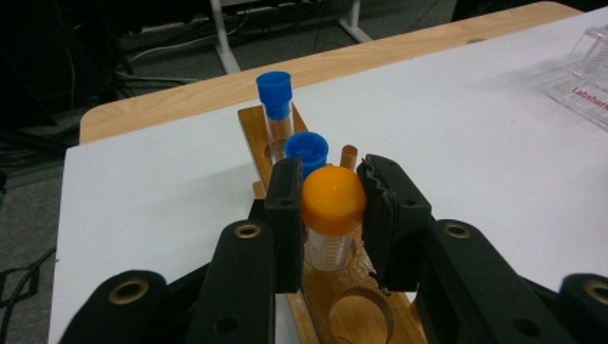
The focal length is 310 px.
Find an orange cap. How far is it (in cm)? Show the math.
Position in the image: (331, 189)
Edge pixels: (334, 166), (334, 235)
Size in the image = 235 - 166 = 69 px
Real size ~ 1.9 cm
Depth = focal length * real size / size in the image = 310 * 1.9 / 69 = 8.5 cm
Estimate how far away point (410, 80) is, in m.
0.37
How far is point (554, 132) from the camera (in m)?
0.30
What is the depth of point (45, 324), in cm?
77.8
